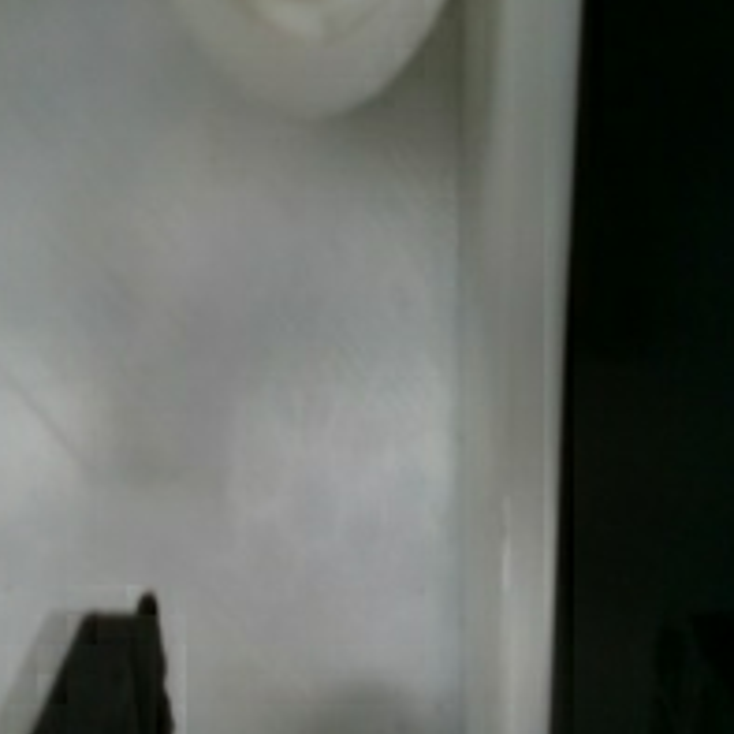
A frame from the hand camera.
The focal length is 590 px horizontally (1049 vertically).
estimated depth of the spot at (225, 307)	0.099 m
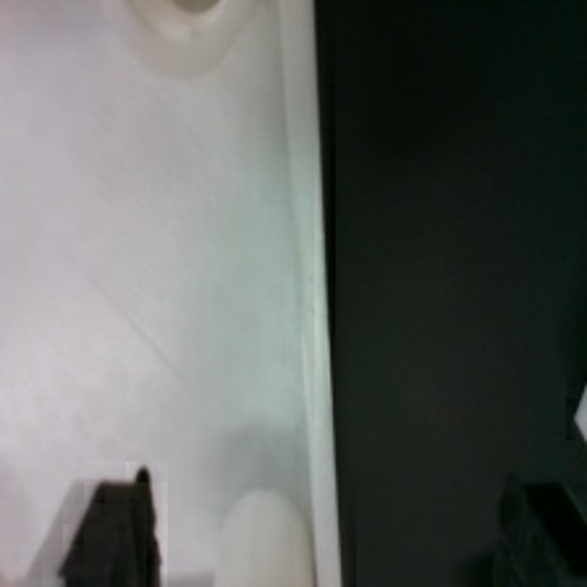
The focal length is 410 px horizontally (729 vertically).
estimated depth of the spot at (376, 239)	0.124 m
